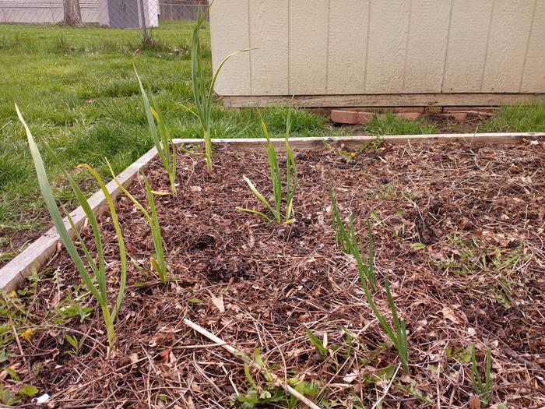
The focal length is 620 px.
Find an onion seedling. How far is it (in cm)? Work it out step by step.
Location: (95, 228)
Edges: (15, 104), (111, 345)
Apparent size = √((111 − 15)² + (345 − 104)²) = 259 px
Actual size ≈ 50.6 cm
Depth = focal length × actual size ÷ apparent size = 620 × 50.6 ÷ 259 = 121.1 cm
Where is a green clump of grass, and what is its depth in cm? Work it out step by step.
Location: (397, 125)
Edges: (363, 125), (436, 128)
Apparent size = √((436 − 363)² + (128 − 125)²) = 73 px
Actual size ≈ 29.6 cm
Depth = focal length × actual size ÷ apparent size = 620 × 29.6 ÷ 73 = 251.4 cm
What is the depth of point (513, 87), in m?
2.73
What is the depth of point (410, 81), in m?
2.73
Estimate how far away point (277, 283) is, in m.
1.43
